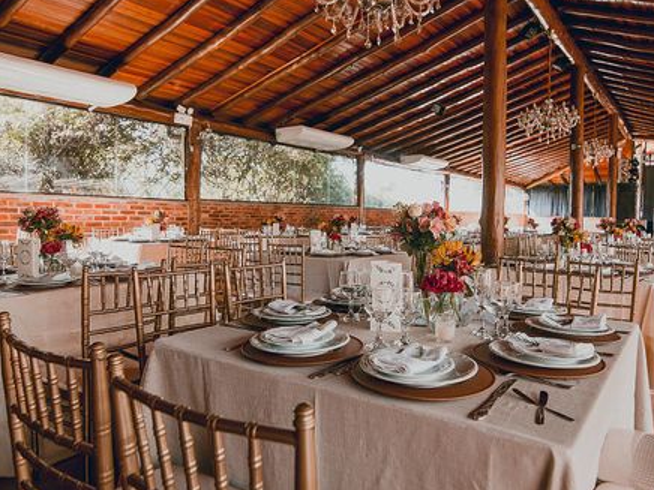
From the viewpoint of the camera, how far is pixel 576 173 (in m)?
8.59

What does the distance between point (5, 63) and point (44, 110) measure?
3.72ft

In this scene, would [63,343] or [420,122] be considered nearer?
[63,343]

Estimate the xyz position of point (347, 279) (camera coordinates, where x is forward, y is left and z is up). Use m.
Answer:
(2.27, -0.10, -0.16)

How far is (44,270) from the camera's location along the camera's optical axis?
130 inches

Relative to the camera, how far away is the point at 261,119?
8.76 m

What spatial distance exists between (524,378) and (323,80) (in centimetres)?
737

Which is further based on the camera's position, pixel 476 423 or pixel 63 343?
pixel 63 343

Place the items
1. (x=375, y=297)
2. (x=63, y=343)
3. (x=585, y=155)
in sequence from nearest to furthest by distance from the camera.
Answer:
(x=375, y=297)
(x=63, y=343)
(x=585, y=155)

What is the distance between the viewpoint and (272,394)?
1.39 m

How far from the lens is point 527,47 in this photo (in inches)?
320

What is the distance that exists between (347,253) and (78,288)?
9.18 ft

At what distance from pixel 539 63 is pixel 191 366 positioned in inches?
363

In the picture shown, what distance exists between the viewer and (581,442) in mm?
1009

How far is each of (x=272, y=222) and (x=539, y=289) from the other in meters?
5.19

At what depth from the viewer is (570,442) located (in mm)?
960

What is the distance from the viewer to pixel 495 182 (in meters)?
4.72

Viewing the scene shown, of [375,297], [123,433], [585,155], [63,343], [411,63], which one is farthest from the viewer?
[585,155]

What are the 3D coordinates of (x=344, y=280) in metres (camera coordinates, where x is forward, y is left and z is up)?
(2.31, -0.09, -0.17)

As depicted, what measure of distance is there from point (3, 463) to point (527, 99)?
11.3 metres

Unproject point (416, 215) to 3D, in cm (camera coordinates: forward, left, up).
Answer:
(198, -37, 12)

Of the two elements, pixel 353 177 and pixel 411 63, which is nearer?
pixel 411 63

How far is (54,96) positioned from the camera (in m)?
5.57
